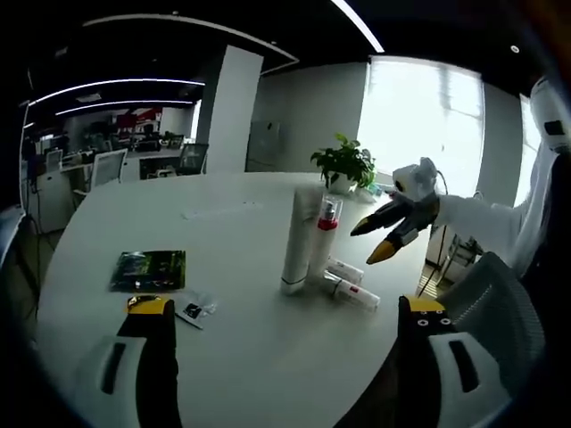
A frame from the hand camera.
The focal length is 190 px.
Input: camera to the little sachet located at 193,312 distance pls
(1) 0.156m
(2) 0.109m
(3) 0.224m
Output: 3
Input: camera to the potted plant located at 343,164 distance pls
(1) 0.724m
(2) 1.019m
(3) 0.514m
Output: 2
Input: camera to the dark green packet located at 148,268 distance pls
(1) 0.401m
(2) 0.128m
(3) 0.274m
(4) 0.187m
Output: 3
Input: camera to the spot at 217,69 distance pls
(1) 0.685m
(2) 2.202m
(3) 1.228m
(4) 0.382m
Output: 2
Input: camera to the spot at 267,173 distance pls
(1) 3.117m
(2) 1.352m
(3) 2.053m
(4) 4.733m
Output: 2
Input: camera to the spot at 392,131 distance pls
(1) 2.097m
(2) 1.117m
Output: 1
